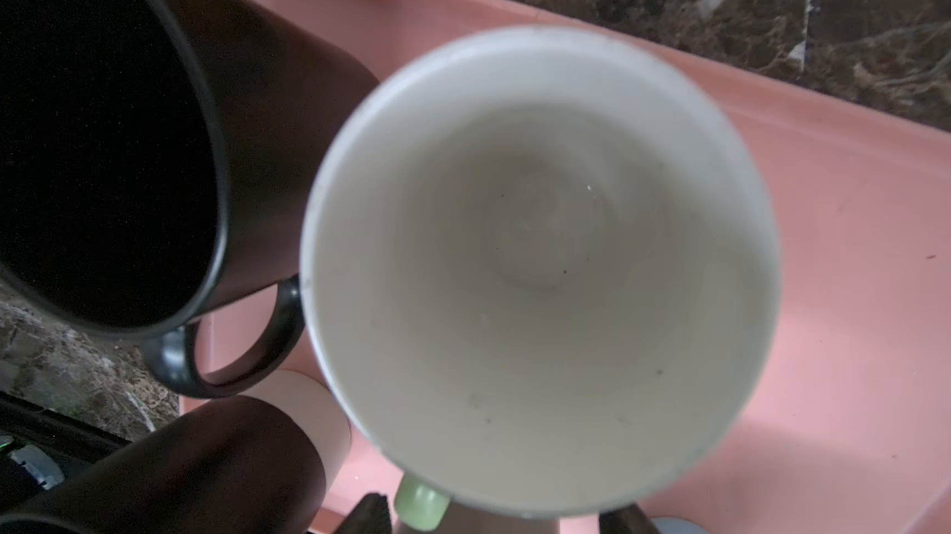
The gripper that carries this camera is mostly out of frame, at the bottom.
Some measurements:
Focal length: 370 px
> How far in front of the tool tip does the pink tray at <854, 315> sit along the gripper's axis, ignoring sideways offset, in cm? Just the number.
7.3
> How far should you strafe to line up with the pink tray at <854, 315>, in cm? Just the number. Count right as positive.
14.7
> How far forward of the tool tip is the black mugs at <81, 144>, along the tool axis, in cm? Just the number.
5.0
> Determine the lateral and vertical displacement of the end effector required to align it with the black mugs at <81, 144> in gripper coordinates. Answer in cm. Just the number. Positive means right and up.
-11.9, 7.8
